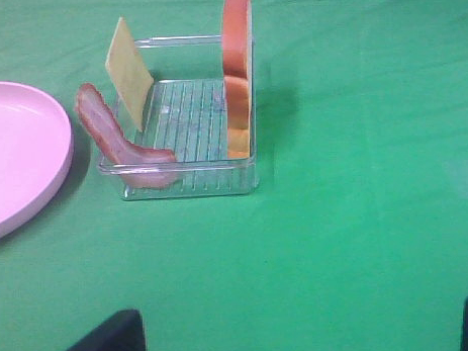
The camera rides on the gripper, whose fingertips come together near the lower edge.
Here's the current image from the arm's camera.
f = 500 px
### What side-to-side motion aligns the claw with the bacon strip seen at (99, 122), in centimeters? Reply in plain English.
Something like 15.8 centimetres left.

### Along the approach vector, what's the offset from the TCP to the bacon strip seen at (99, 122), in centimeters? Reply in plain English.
Roughly 32.6 centimetres ahead of the tips.

